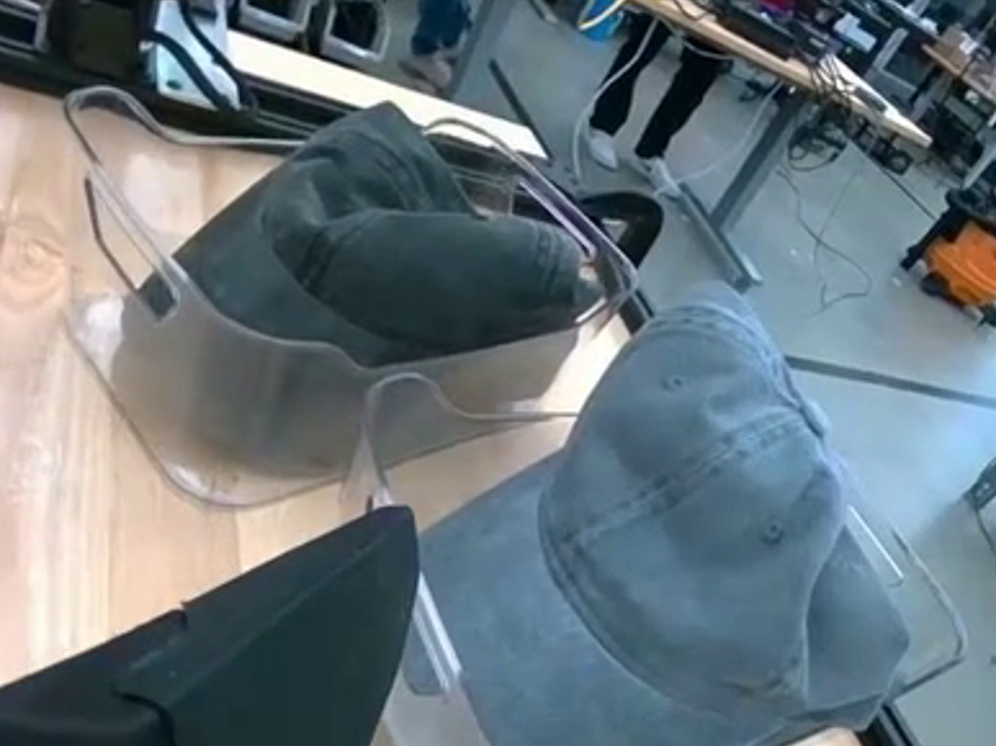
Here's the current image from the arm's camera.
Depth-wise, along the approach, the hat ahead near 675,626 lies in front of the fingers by 15.4 cm.
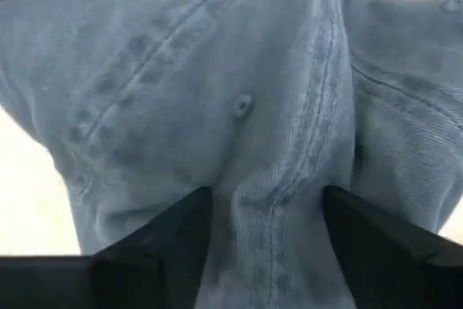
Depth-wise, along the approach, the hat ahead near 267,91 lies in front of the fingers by 1.0 cm.
